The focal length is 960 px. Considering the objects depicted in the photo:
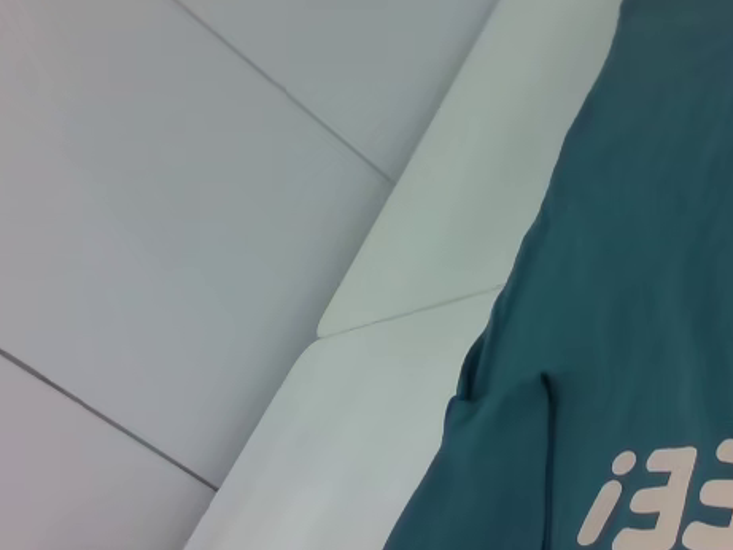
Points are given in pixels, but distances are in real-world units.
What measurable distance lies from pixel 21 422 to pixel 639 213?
0.575 m

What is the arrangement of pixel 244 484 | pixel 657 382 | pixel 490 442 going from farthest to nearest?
pixel 244 484 → pixel 490 442 → pixel 657 382

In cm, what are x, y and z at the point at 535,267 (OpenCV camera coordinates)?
(11.5, -0.5, 65.4)

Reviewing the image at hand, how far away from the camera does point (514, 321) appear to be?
632 millimetres

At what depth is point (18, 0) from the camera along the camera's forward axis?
91.6cm

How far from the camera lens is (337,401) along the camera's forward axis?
31.82 inches

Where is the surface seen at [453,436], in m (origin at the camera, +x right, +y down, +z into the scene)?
(0.054, 0.100, 0.595)

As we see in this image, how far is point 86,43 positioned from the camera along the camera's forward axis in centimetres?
94.0

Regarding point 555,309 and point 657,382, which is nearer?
point 657,382

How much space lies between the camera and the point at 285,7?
104.6 centimetres

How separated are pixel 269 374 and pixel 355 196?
8.64 inches

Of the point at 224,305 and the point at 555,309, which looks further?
the point at 224,305

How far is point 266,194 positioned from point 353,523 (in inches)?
17.62

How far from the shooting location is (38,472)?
2.864ft

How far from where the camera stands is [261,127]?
1014 mm

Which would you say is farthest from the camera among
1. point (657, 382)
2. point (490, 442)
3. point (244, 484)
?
point (244, 484)

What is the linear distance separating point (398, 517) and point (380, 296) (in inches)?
12.01

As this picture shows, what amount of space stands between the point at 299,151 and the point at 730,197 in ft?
1.905

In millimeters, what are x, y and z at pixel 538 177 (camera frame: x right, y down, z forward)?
(137, -78, 765)

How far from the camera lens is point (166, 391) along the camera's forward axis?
3.066 feet

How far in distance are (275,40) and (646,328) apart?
0.642m

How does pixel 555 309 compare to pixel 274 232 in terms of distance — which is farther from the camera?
pixel 274 232

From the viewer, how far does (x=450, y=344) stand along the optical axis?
0.700m
